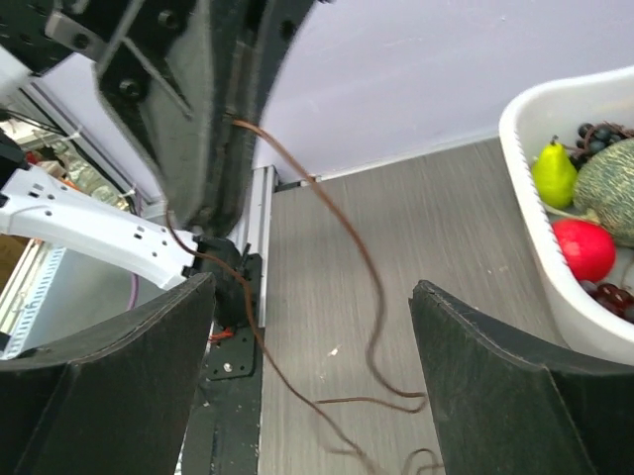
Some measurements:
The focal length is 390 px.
1. In terms of depth, which comes first from the camera: the point at (509, 121) or the point at (194, 91)? Answer in JSON.
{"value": "point at (194, 91)"}
2. the point at (513, 61) or the point at (196, 47) nearer to camera
Answer in JSON.
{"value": "point at (196, 47)"}
3. does the camera sit more than 44 centimeters from the point at (496, 97)
Answer in JSON.
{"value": true}
4. Camera-to-point at (427, 103) range, in cm? Round it. Answer in JSON.
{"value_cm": 66}
5. What distance is the point at (447, 354) from the camera at, in cm? Round it. Answer in JSON.
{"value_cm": 11}
6. What's the straight distance from the point at (196, 47) over to the point at (513, 61), in cm? Round it. Answer in JSON.
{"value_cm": 63}
